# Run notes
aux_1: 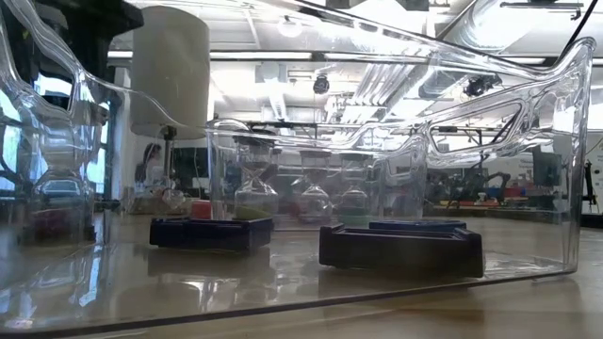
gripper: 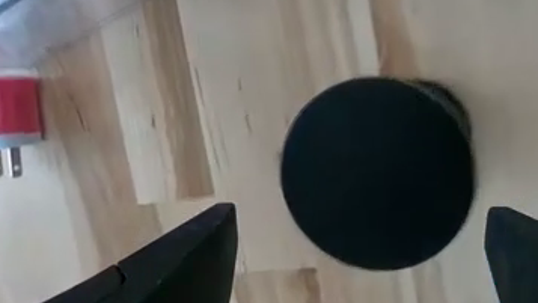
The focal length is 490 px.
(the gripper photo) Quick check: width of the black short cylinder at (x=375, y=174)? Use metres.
Approx. 0.044 m.
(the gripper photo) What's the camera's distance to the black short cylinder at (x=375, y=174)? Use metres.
Approx. 0.112 m.
